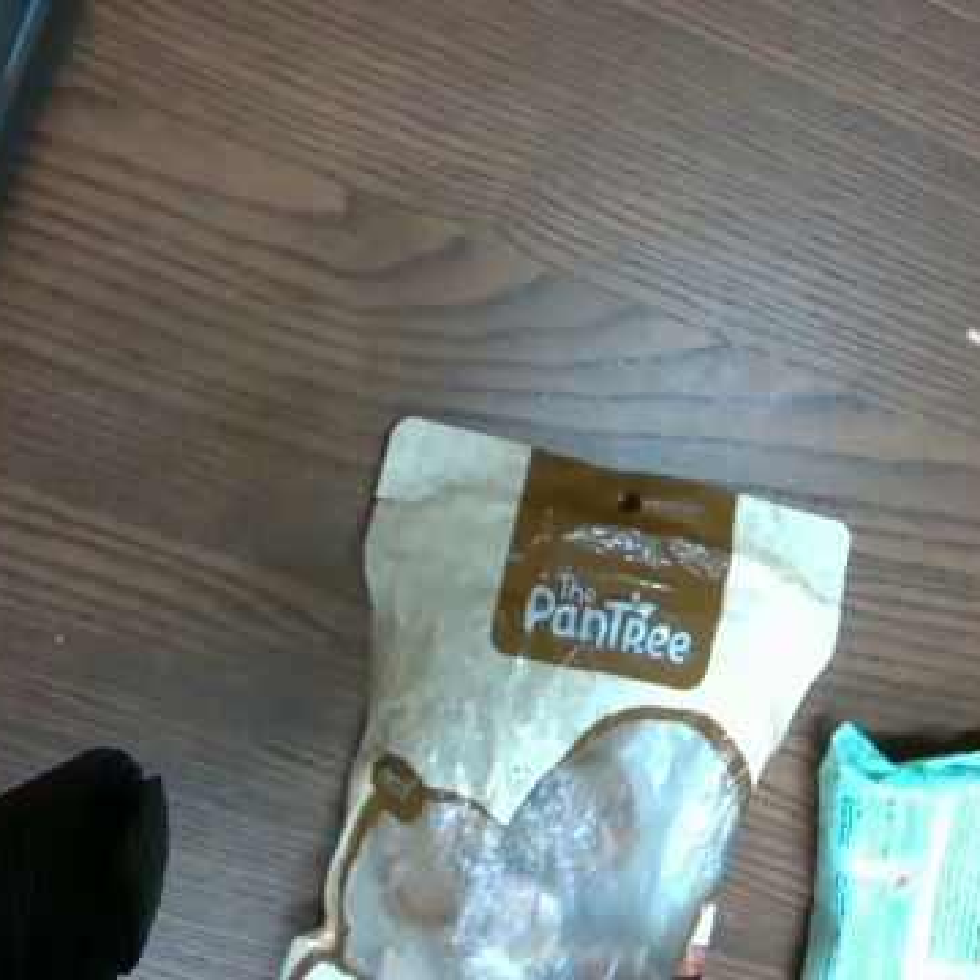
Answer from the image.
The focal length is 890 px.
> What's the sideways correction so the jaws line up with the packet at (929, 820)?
0.116 m to the right
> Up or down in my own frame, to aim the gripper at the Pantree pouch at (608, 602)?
down
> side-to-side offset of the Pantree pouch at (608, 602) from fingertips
0.010 m to the right
